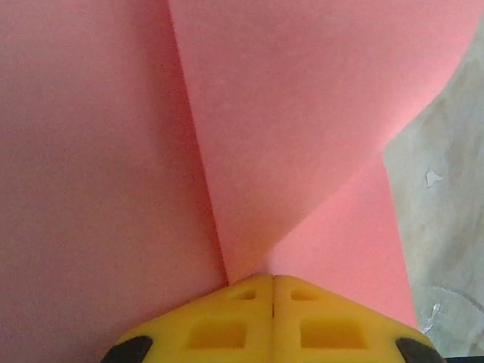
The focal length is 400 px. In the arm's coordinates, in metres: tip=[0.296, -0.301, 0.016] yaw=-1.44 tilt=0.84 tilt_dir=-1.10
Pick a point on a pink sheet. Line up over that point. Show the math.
Pink sheet: pixel (322, 22)
Where the gripper would land: (264, 291)
Gap right in the image ~ 0.008 m
Gap up in the image ~ 0.062 m
Image right, in the arm's axes = (cos(yaw), sin(yaw)) = (cos(-1.44), sin(-1.44)) = (0.130, -0.991)
Image up, in the arm's axes = (-sin(yaw), cos(yaw)) = (0.991, 0.130)
Move = gap right * image right + gap up * image up = 0.008 * (0.130, -0.991) + 0.062 * (0.991, 0.130) = (0.062, 0.000) m
Goal = tip + move = (0.296, -0.301) + (0.062, 0.000) = (0.358, -0.301) m
Distance to move = sqrt(0.062**2 + 0.000**2) = 0.062 m
Lined up already (within 0.02 m)? 0.062 >= 0.02, so no
